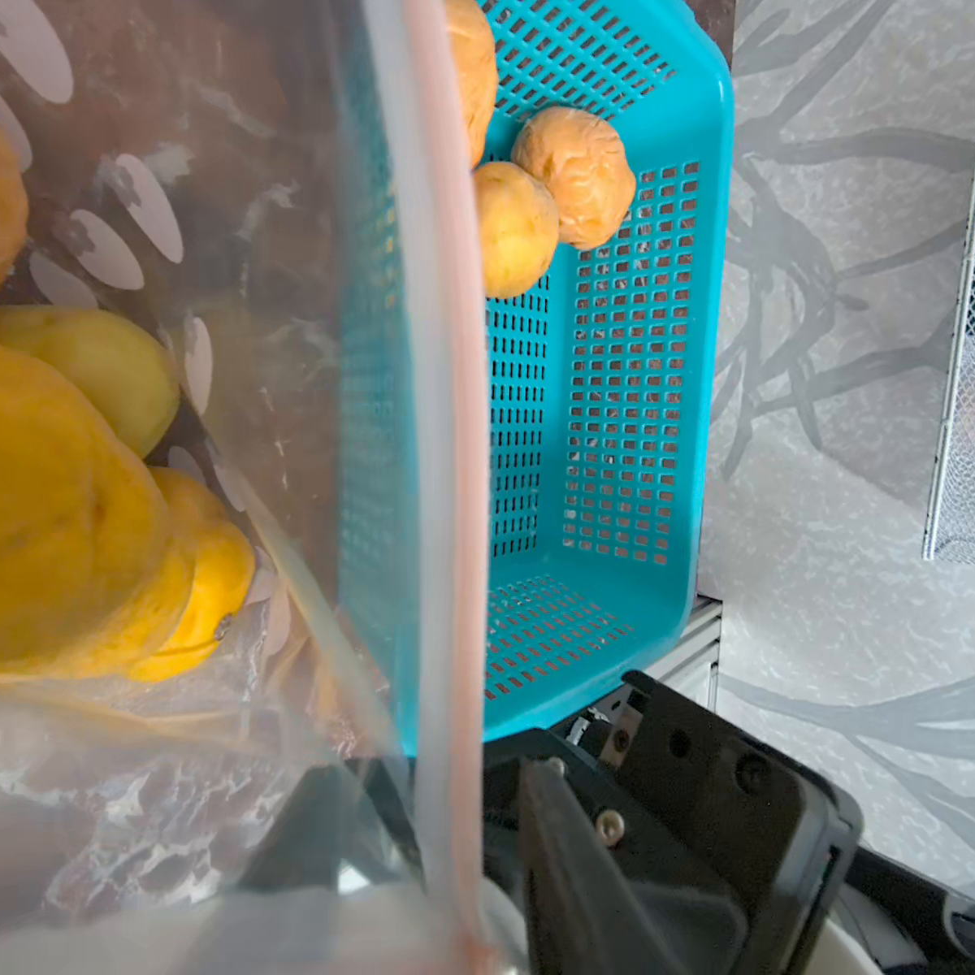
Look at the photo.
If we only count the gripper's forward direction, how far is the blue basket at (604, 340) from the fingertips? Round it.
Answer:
33 cm
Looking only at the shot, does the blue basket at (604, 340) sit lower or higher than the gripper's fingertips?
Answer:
higher
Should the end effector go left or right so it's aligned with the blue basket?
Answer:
right
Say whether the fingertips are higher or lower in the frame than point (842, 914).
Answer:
higher
